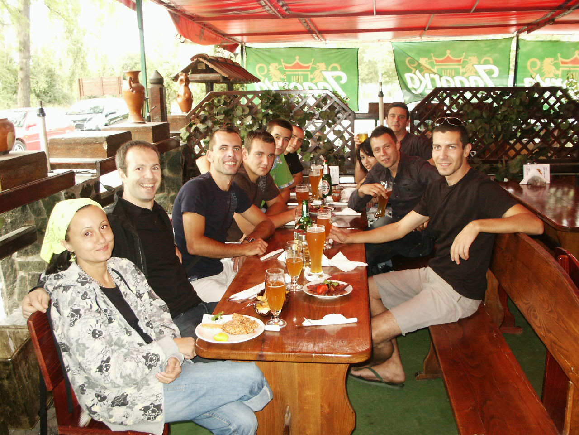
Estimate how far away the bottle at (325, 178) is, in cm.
414.8
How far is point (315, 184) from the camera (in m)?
4.17
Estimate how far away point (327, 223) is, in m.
3.06
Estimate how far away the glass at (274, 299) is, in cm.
209.7
